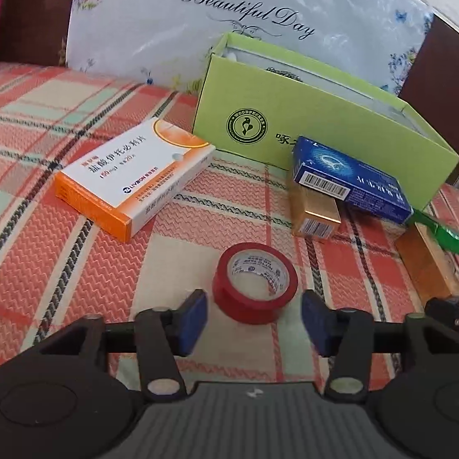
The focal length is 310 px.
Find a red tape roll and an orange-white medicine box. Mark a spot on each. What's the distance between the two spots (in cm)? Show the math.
Red tape roll: at (259, 259), depth ≈ 17.6 cm
Orange-white medicine box: at (123, 182), depth ≈ 18.3 cm
Gap across the image ≈ 9.8 cm
Depth gap = 18.3 − 17.6 = 0.7 cm
Straight-line distance = √(gap across the image² + depth gap²) = √(9.8² + 0.7²) = 9.8 cm
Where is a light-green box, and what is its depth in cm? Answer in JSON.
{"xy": [264, 96], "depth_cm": 24.5}
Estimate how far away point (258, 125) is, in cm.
26.5
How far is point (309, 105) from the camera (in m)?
0.250
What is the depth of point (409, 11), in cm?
31.2
